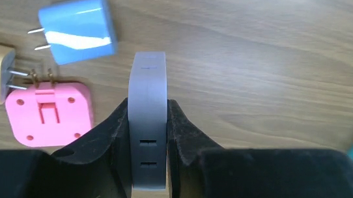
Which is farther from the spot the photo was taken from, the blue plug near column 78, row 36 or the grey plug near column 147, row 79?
blue plug
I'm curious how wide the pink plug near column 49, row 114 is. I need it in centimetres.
6.8
